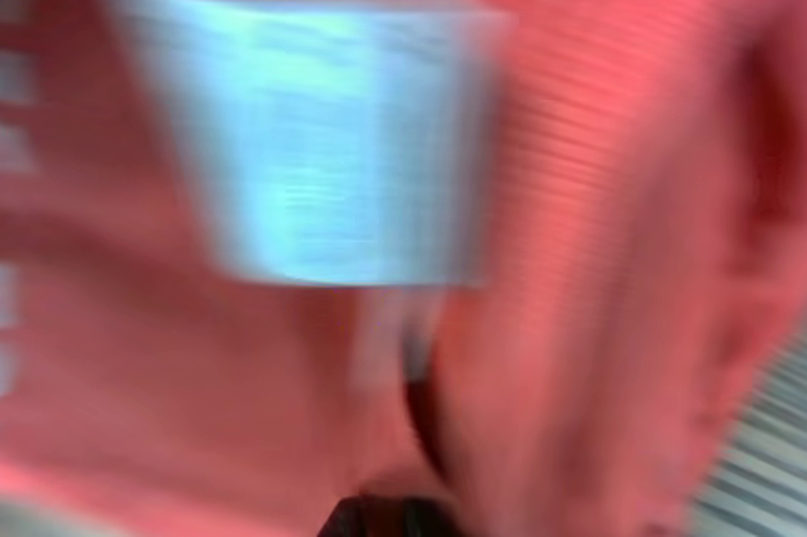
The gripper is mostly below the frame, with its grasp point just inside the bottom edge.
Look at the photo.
<question>6.9 cm forward along the gripper axis — would that still leave it short of the red cloth located at (190, 430)?
[A] No
[B] Yes</question>
<answer>[A] No</answer>
<question>How far does the red cloth located at (190, 430) sit to either side of the jaws?
[A] left by 4.8 cm
[B] right by 4.8 cm</question>
<answer>[A] left by 4.8 cm</answer>
